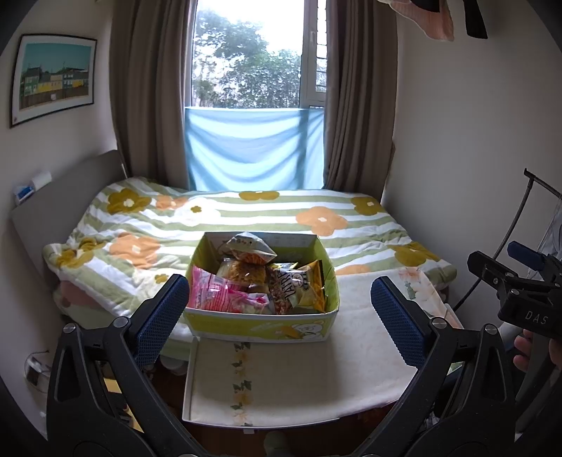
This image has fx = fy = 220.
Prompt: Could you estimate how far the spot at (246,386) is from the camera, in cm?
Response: 31.5

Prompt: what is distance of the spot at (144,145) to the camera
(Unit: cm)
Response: 134.1

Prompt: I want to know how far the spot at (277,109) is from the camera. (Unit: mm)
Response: 1496

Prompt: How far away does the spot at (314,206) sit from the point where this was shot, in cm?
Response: 132.7

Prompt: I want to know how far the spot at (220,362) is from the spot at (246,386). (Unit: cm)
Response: 7.6

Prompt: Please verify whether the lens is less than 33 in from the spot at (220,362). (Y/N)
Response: Y.

